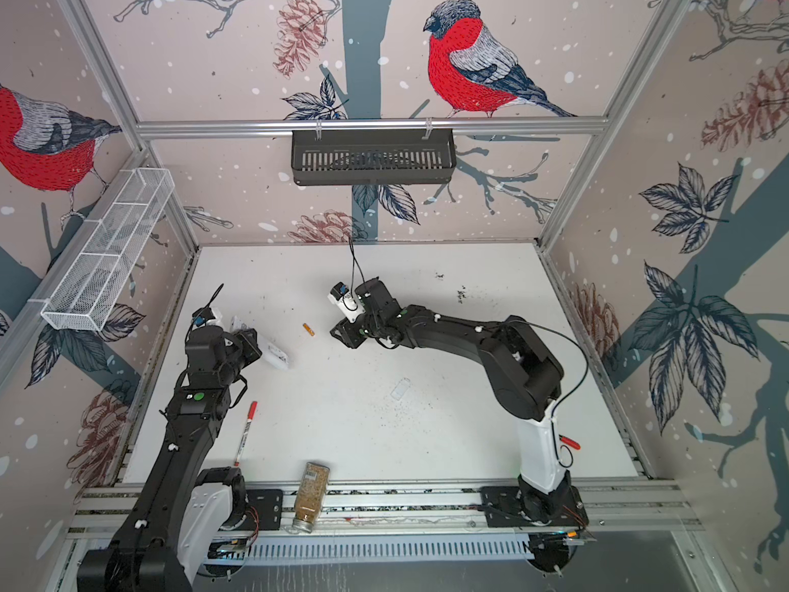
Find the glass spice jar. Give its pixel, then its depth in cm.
(312, 491), 72.8 cm
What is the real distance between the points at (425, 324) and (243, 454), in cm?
50.9
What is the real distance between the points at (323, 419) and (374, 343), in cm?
21.4
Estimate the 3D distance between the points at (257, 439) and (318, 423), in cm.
14.3
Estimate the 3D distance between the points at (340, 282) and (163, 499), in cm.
53.7
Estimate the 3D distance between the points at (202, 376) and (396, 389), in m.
0.478
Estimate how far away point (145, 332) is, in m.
1.034
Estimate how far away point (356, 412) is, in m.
0.888
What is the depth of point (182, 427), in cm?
54.1
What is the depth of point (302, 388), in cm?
92.6
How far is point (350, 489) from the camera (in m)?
0.783
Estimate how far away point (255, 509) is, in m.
0.741
